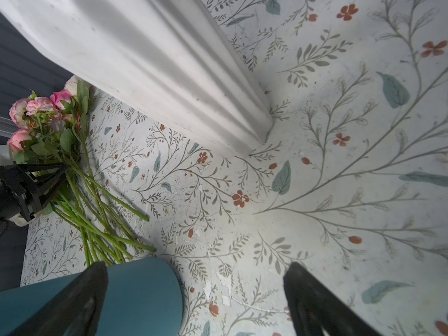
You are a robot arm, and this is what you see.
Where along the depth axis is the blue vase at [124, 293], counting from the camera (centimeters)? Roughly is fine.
18 centimeters
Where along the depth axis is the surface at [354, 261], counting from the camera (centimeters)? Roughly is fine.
17 centimeters
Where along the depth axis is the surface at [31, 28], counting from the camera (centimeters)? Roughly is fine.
7 centimeters
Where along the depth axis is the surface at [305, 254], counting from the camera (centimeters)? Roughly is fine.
19 centimeters
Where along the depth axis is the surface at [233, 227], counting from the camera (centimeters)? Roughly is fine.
23 centimeters
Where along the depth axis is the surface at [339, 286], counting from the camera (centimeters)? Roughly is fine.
17 centimeters
